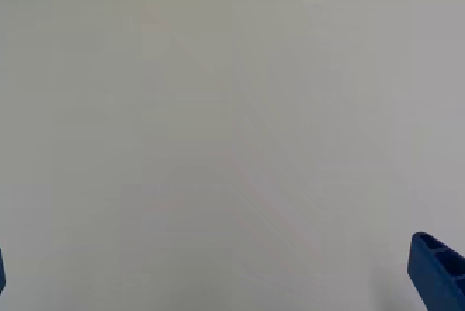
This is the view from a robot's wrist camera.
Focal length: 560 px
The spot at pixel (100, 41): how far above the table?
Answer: around 0.0 centimeters
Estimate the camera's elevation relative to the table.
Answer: around 17.5 centimeters
